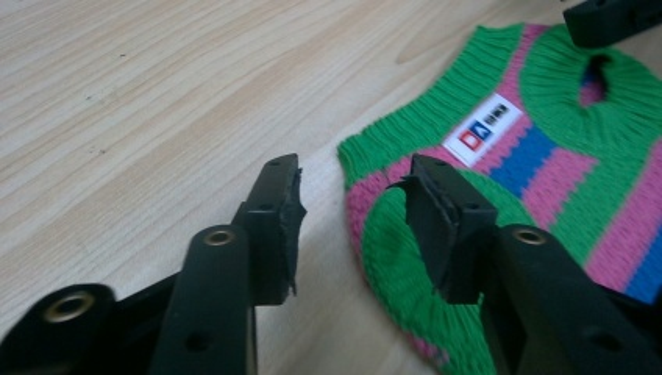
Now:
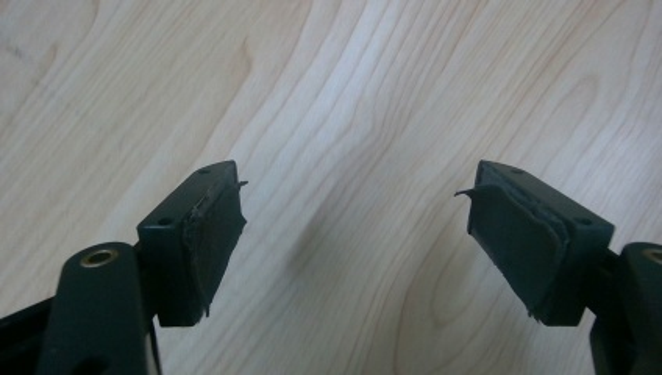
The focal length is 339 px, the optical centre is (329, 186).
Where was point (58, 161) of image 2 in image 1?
out of view
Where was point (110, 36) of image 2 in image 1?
out of view
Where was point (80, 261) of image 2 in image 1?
on the gripper
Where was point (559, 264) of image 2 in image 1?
on the gripper
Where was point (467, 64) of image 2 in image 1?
out of view
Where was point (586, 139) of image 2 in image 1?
out of view
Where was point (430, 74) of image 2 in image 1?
out of view
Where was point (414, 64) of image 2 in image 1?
out of view
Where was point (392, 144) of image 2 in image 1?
out of view
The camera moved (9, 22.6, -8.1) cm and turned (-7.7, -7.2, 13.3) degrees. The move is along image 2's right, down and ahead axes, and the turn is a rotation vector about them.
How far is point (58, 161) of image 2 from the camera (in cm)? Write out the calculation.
Same point in image 1: out of view, so can't triangulate
Depth by eye ≈ 15.5 cm
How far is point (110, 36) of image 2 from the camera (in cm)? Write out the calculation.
Same point in image 1: out of view, so can't triangulate
Depth by eye ≈ 17.2 cm
